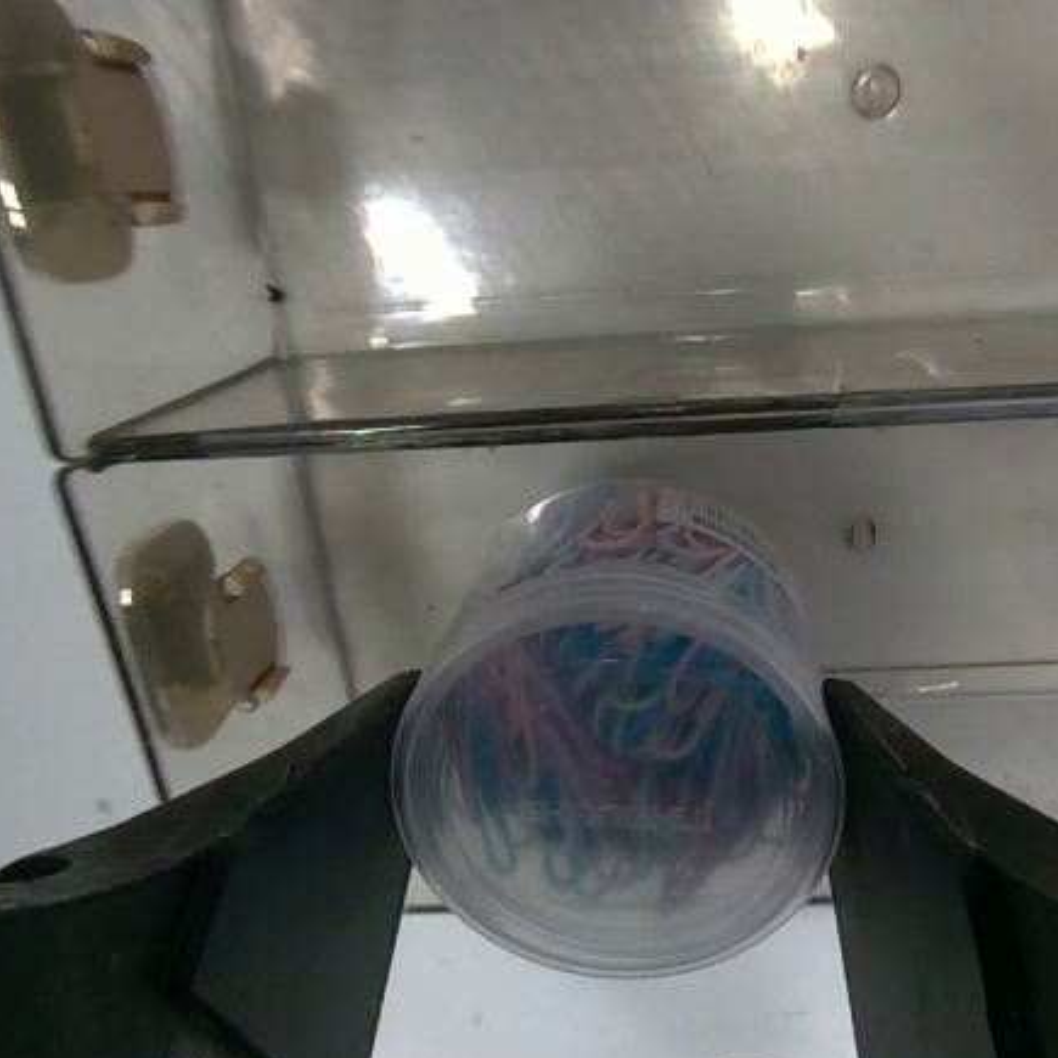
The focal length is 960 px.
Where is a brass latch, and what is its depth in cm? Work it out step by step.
Location: (203, 631)
Edge pixels: (172, 524), (230, 712)
Apparent span = sqrt((230 - 172)^2 + (712 - 524)^2) = 197 px
Real span: about 3.3 cm
Distance from the camera = focal length * real span / apparent span = 960 * 3.3 / 197 = 16.1 cm
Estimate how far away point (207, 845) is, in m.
0.081
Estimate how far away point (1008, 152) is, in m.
0.157
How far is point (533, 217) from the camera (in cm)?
16.6
